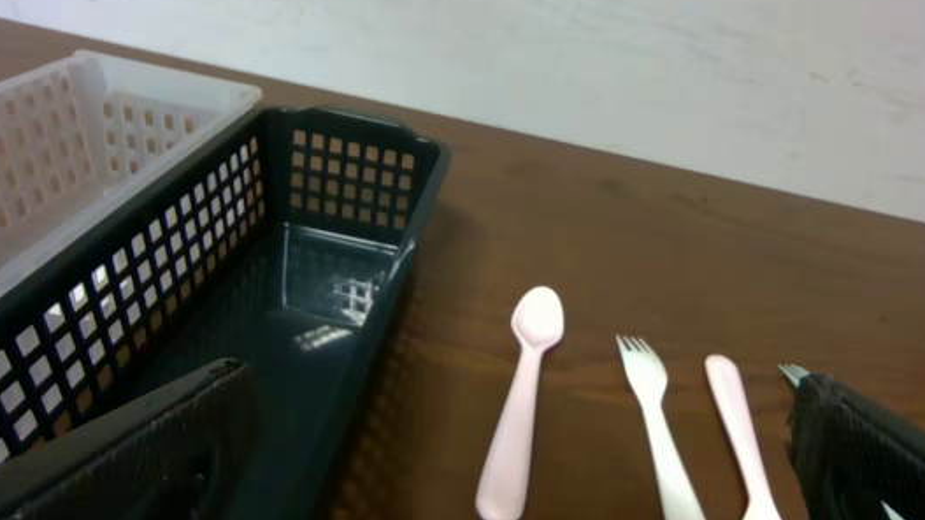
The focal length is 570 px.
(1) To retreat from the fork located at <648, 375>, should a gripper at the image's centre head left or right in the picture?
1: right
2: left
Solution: 2
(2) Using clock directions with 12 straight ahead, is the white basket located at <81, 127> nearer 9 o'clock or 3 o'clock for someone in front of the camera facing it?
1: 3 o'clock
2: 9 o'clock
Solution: 1
